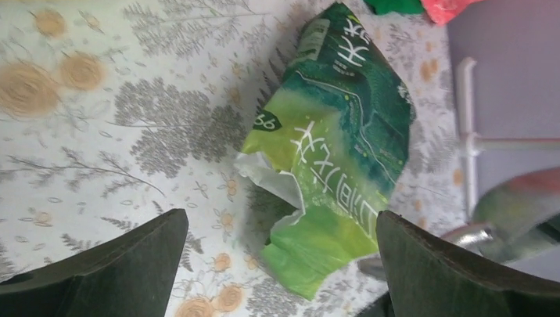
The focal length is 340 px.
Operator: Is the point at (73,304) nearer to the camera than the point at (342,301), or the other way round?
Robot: point at (73,304)
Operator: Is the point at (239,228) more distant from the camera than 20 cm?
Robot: yep
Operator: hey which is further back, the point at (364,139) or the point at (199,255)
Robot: point at (364,139)
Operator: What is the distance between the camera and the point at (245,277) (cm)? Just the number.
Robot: 35.8
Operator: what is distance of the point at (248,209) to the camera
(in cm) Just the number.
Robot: 36.4
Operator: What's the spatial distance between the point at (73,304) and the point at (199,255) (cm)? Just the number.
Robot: 26.7
